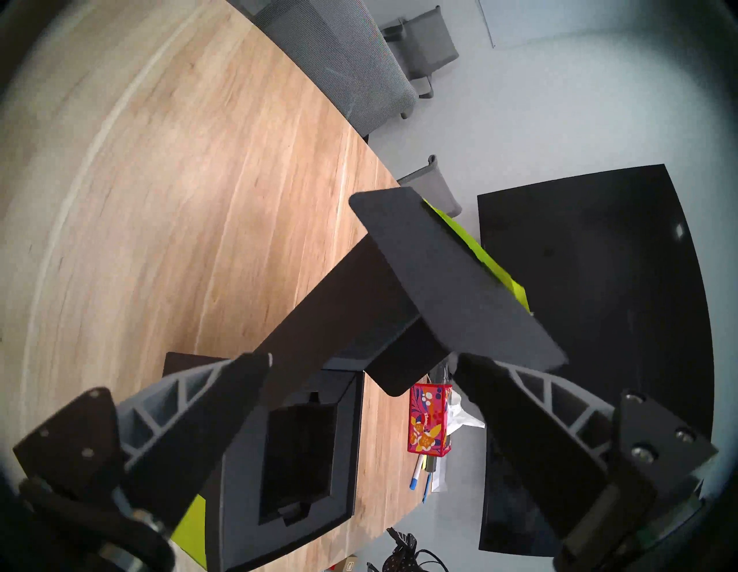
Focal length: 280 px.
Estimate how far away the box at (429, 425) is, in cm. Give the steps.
True span ≈ 23.1 cm
Edges: (429, 455), (431, 384)
Apparent span = sqrt((431 - 429)^2 + (455 - 384)^2) = 71 px
Distance from the camera = focal length * true span / apparent span = 280 * 23.1 / 71 = 91.1 cm
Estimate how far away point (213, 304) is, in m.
0.382
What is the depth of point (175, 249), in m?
0.341
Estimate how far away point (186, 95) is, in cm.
35.5
